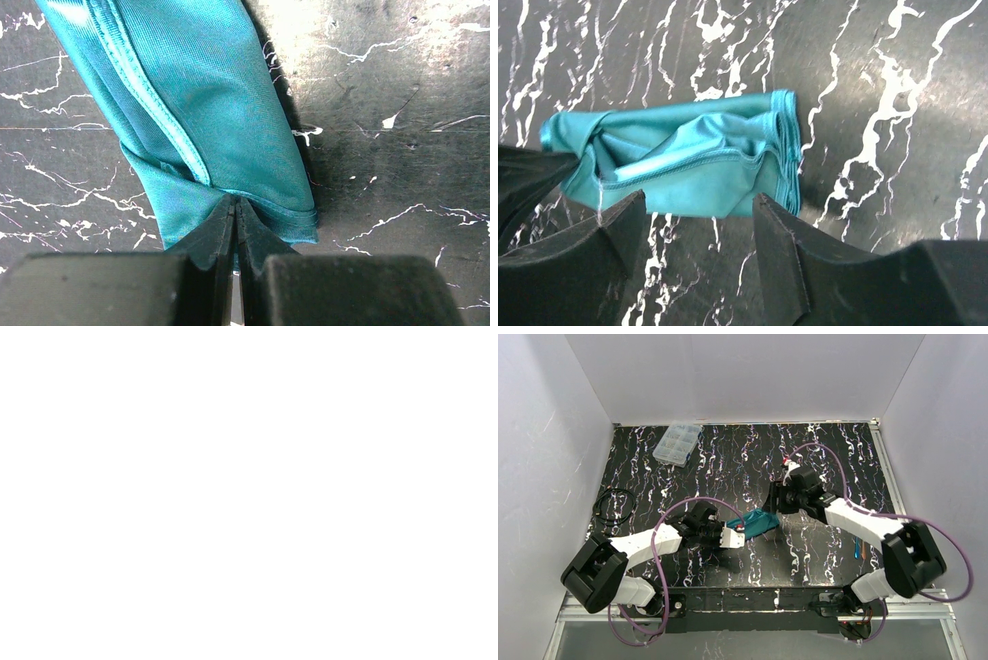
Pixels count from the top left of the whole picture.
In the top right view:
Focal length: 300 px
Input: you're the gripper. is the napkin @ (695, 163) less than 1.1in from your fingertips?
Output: No.
